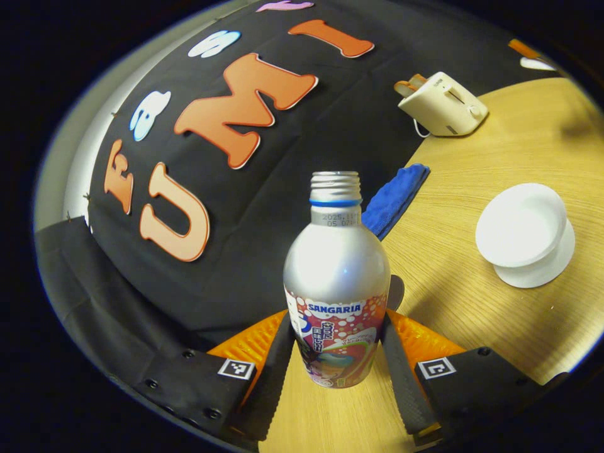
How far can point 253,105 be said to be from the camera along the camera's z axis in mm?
474

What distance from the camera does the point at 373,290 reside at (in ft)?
0.287

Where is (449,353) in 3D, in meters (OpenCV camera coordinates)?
(0.066, 0.069, 0.057)

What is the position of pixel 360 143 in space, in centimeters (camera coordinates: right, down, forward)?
(16.5, -28.1, 52.9)

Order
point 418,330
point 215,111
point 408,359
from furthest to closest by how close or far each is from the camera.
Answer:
point 215,111, point 418,330, point 408,359

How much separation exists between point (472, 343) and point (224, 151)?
67.3 centimetres

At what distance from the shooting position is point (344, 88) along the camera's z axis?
0.479 m

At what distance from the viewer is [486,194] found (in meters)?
0.190

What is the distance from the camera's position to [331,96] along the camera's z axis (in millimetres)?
493

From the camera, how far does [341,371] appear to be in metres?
0.101

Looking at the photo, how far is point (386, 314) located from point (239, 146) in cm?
56.1

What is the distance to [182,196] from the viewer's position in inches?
21.65

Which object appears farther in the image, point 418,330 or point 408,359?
point 418,330

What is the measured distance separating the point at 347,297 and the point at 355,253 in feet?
0.076

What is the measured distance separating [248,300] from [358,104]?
80.9cm

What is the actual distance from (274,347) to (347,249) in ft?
0.229

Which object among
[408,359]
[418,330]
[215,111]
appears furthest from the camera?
[215,111]

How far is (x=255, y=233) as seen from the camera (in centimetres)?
58.0

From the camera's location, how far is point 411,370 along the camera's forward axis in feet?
0.176

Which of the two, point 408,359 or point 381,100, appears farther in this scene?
point 381,100

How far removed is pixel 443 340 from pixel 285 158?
0.547 meters

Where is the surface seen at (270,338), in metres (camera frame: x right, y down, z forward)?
(-0.020, 0.071, 0.097)

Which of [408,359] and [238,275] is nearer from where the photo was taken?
[408,359]
